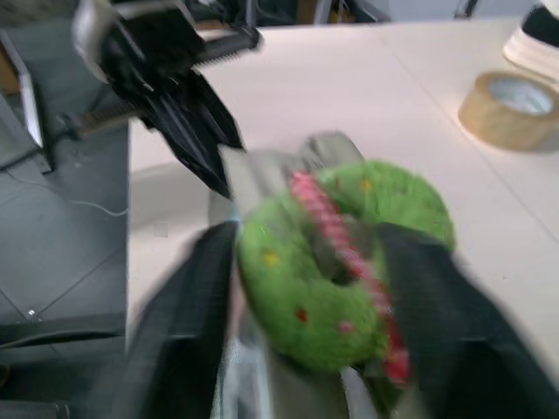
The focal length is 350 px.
Is the green plush keychain seen at (338, 281) nearer than 5 centimetres to the camera or not?
Answer:
No.
Point (177, 328) is how far from the camera in centimetres? Just the number.
Answer:
6.3
Please identify which of point (169, 88) and point (389, 353) is nearest the camera.
Answer:
point (389, 353)
Need to know how much deeper point (245, 36) is than point (270, 333). In centimetres, please. Just the number.
Answer:
11.0
Report the depth value at point (267, 211). In centimetres, please. Just the number.
Answer:
9.7
Give the depth of point (331, 319) relative to the camera. In centimetres, please. Just the number.
Answer:
8.9
